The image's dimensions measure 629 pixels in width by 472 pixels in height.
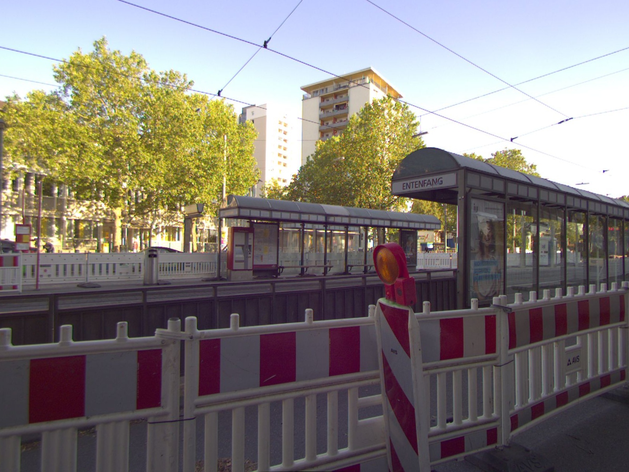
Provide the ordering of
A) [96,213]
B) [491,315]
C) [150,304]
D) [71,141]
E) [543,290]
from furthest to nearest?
[96,213] → [71,141] → [150,304] → [491,315] → [543,290]

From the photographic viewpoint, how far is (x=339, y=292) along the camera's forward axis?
12108 mm

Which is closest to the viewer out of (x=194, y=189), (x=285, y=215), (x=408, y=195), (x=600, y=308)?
(x=600, y=308)

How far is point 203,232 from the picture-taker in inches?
2252

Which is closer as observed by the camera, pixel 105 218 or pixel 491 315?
pixel 491 315

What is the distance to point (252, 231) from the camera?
51.0ft

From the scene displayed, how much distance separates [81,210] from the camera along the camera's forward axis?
1509 inches

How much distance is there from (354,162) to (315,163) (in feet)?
31.3

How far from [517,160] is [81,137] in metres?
64.6

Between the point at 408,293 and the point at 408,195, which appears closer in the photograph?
the point at 408,293

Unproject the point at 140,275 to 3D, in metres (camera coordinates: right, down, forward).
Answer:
(-5.94, 1.30, 13.11)

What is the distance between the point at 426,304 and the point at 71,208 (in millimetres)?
40781

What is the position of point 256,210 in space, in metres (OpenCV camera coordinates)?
(-2.07, -0.89, 13.88)

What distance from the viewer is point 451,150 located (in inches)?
282

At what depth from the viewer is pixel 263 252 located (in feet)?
52.1

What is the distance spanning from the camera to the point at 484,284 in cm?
707

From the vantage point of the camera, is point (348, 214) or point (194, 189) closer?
point (348, 214)

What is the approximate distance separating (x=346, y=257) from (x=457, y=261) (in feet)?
41.0

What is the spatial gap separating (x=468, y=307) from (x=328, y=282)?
850cm

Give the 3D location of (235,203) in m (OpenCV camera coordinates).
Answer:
(-2.77, -1.07, 13.44)

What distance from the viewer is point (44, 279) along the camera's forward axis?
11.5 metres

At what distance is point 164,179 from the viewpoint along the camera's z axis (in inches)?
1297

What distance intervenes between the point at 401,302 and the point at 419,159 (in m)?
2.88
